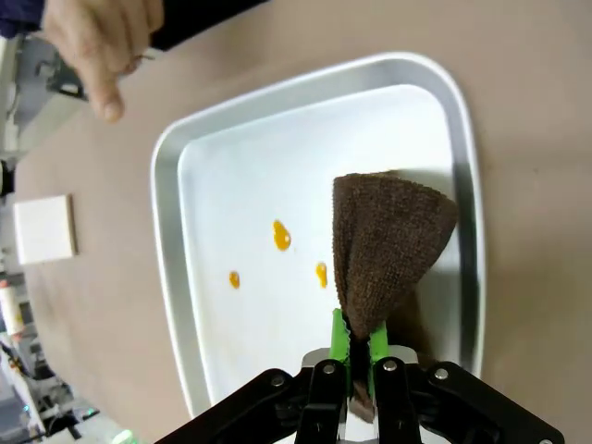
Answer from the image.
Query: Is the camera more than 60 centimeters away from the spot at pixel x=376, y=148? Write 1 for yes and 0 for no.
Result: 0
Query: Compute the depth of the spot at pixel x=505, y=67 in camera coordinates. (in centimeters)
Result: The spot at pixel x=505, y=67 sits about 17.7 centimeters away.
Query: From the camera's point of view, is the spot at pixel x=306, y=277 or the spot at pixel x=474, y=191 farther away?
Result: the spot at pixel x=306, y=277
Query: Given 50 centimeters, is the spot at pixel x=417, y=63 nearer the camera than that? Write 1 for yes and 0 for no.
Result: 1
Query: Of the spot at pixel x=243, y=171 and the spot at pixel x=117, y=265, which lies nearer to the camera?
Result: It looks like the spot at pixel x=243, y=171 is nearer.
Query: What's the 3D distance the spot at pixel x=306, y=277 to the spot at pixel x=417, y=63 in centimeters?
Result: Around 18.5 centimeters, point to point.
